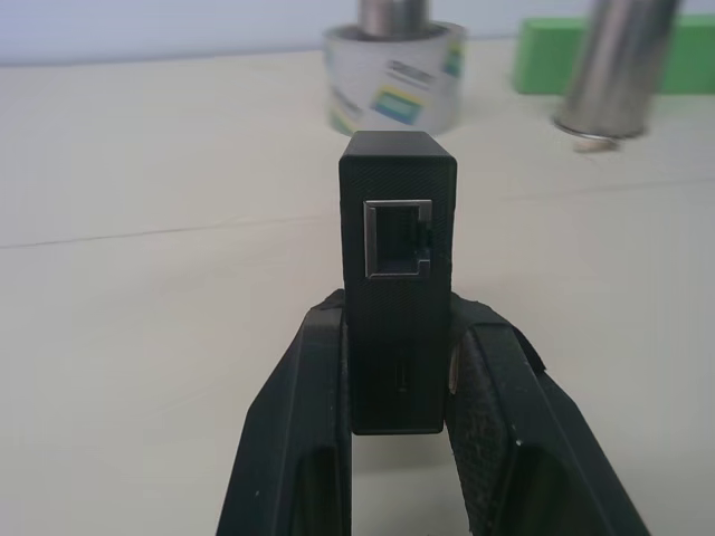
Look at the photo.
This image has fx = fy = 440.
Compared with the surface at (407,430), is the surface at (546,135) farther from the camera? Return a boolean. True
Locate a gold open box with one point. I can't answer that: there isn't a gold open box in the photo.
What depth does the camera see the small black box at? Measure in cm. Tell me briefly. About 8.1 centimetres from the camera.
